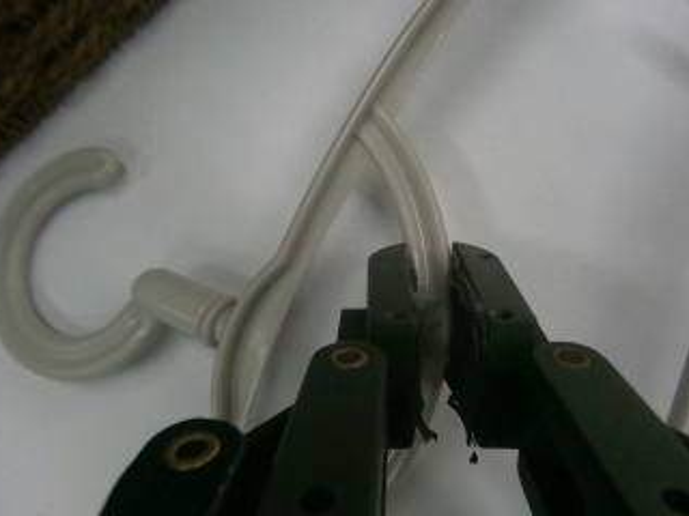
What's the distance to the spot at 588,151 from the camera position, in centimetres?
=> About 12.1 cm
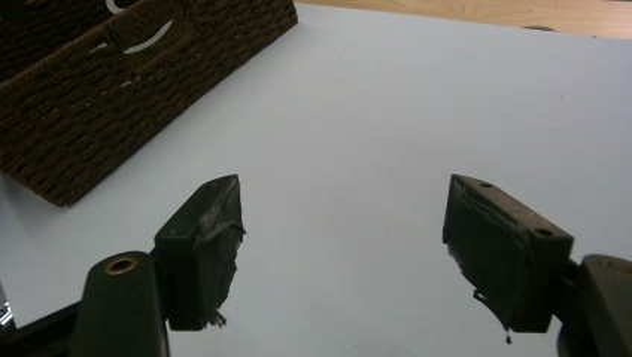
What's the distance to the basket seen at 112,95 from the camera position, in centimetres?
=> About 32.4 cm
